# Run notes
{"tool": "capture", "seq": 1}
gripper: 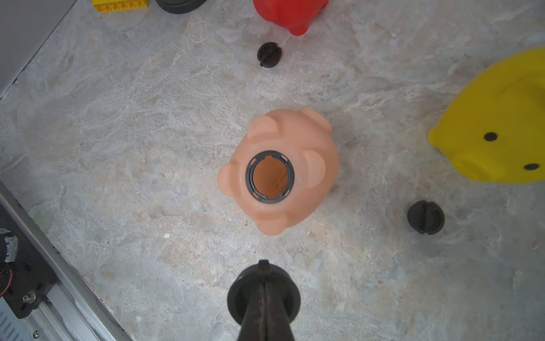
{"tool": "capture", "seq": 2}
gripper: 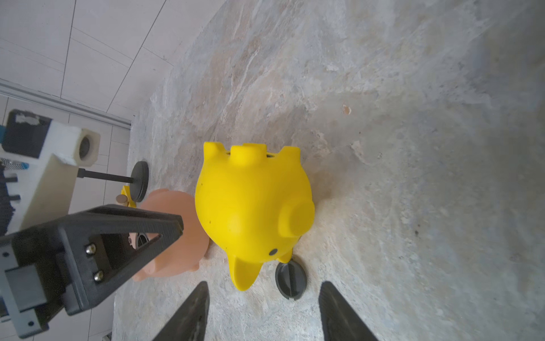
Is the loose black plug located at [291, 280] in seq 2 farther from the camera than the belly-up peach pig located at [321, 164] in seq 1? yes
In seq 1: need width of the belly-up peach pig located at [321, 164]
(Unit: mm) 114
